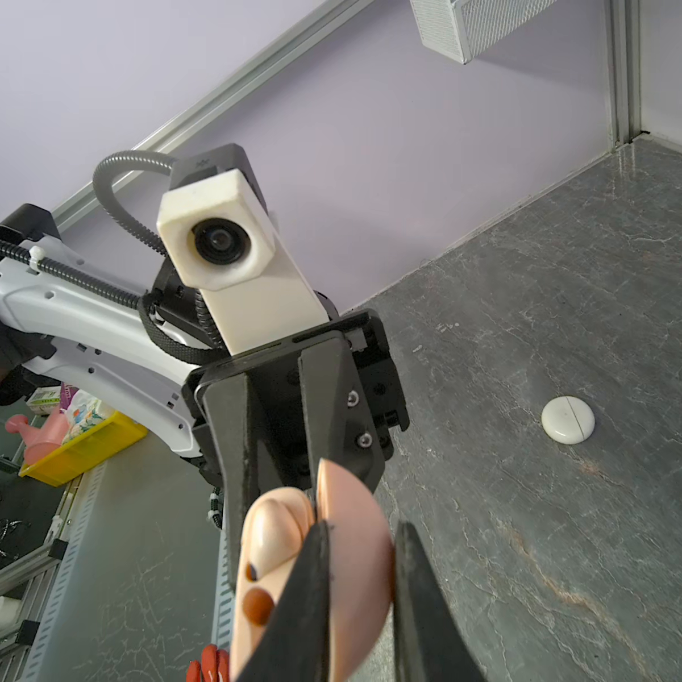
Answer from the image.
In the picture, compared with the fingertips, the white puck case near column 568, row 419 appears higher.
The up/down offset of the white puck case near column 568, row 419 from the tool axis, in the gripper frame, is 17.4 cm down.
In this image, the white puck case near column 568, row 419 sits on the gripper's right.
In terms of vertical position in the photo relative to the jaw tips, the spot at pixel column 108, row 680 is further down.
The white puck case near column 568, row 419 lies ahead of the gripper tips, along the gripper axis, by 25.5 cm.
